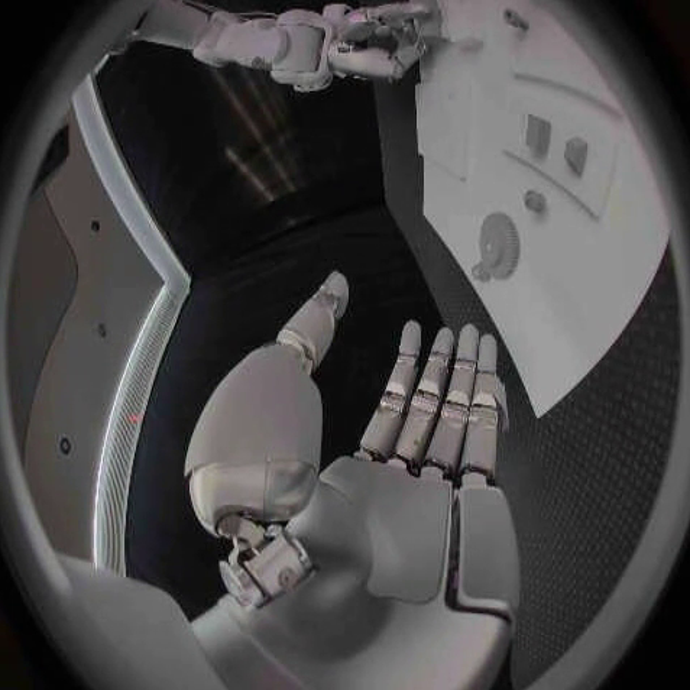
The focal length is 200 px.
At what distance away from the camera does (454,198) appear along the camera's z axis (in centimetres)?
21.5

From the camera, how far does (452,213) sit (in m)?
0.232

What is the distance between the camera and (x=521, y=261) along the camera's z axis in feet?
0.450

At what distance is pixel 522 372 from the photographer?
0.166 m

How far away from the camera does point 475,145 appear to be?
0.140m

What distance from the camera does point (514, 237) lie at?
0.133 metres

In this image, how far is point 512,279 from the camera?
15.6 cm

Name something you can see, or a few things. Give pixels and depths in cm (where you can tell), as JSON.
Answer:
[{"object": "board", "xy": [576, 288]}, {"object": "gear", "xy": [495, 239], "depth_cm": 14.8}]

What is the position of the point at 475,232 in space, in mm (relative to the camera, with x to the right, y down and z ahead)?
(157, -110, 196)

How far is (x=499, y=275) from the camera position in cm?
15.8

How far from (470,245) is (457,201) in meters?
0.049

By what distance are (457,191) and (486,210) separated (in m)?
0.056

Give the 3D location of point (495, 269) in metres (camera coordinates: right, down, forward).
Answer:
(0.149, -0.060, 0.160)
